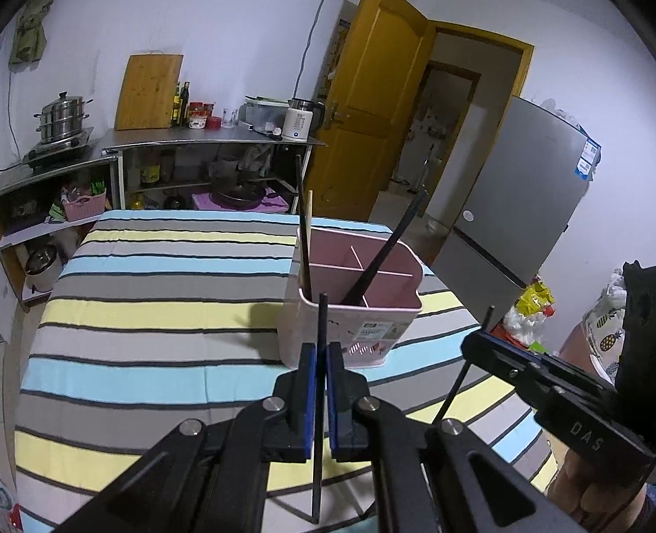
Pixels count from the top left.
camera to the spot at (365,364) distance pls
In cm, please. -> It's roughly 33.7 cm from the lens.
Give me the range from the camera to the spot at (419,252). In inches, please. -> 91.6 in from the camera.
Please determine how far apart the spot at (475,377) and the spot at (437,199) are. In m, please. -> About 3.015 m.
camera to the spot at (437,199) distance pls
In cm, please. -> Close to 299.6 cm.
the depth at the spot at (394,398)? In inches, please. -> Close to 12.1 in.
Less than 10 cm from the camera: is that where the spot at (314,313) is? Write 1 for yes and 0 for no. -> 0
